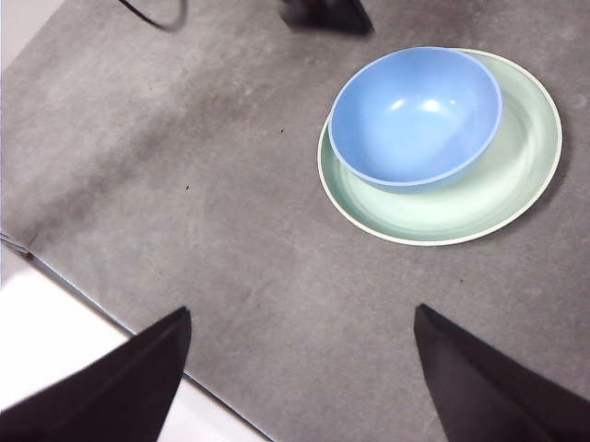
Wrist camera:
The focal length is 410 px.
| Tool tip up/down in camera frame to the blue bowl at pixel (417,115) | up |
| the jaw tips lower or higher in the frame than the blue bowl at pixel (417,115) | lower |
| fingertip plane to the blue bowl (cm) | 30.7 |
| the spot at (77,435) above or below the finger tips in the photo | below |
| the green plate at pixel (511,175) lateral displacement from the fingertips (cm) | 17.2 right |
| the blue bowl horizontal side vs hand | right |
